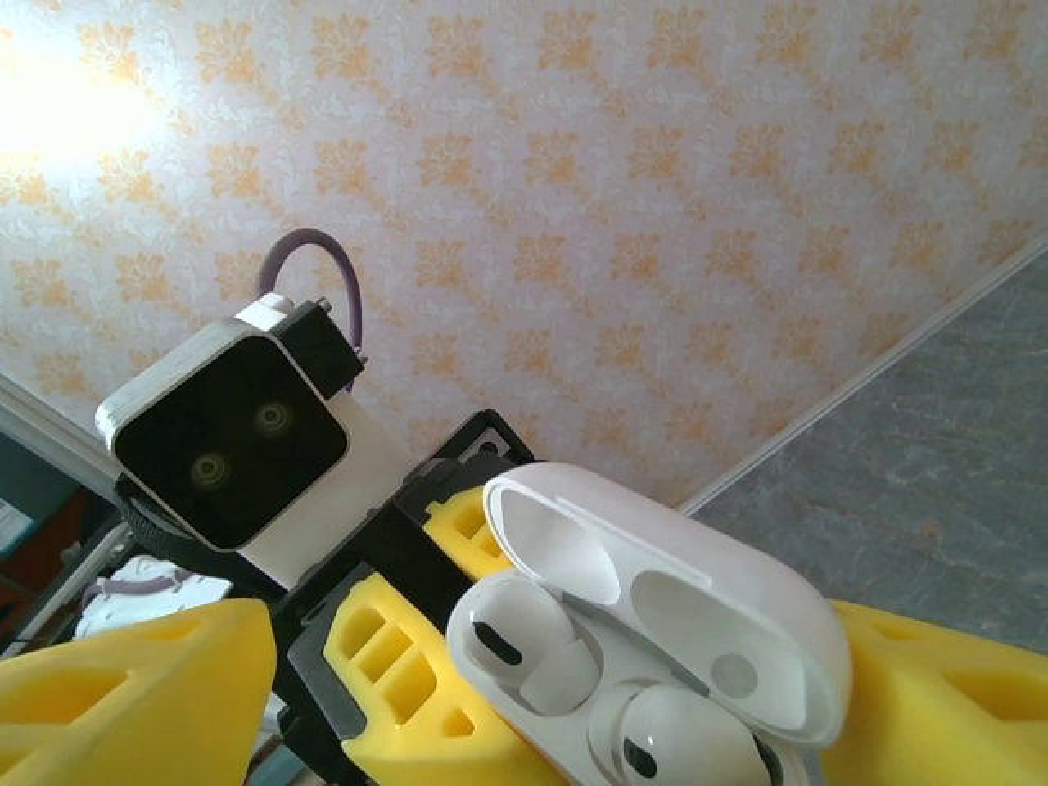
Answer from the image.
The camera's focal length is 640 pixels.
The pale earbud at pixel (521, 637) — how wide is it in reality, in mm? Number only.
14
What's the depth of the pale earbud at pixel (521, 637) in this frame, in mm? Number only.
93
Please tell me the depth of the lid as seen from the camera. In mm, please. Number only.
77
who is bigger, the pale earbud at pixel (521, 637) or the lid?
lid
